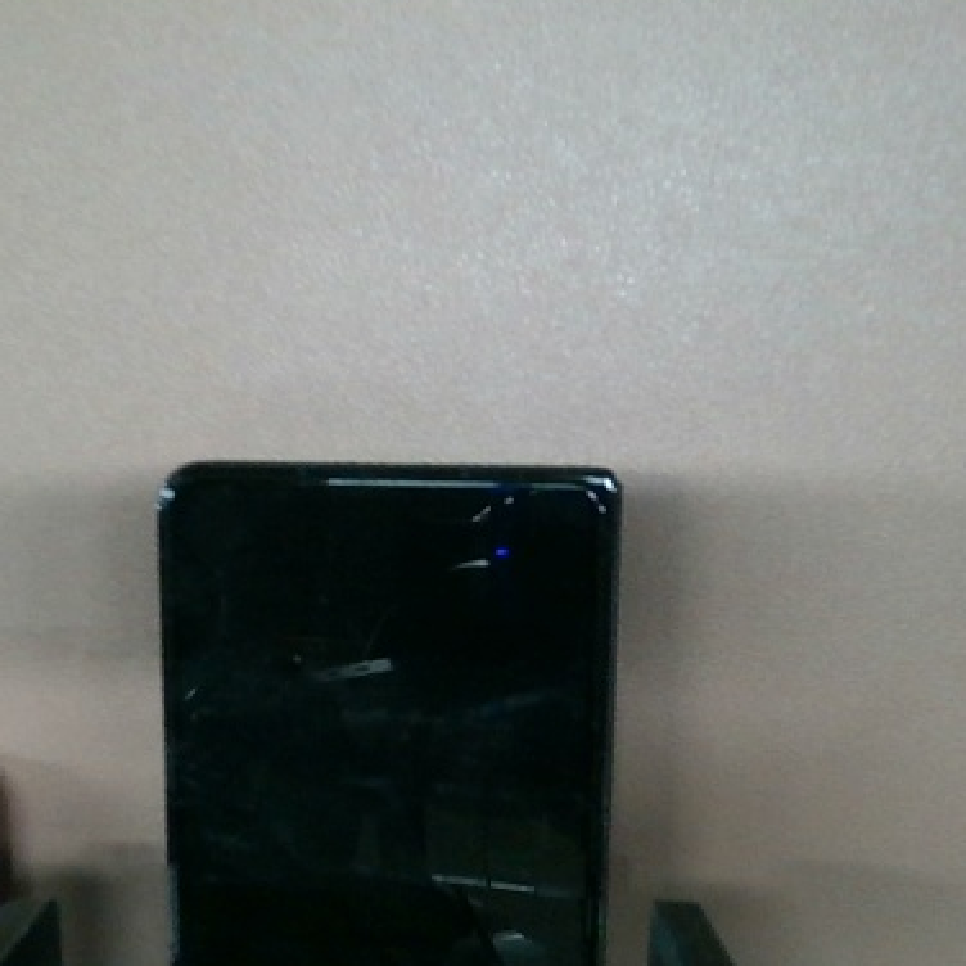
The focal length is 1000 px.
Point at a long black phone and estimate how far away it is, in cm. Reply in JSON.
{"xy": [391, 633], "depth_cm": 15.1}
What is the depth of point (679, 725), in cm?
16.1
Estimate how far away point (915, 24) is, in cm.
14.1
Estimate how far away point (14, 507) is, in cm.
16.6
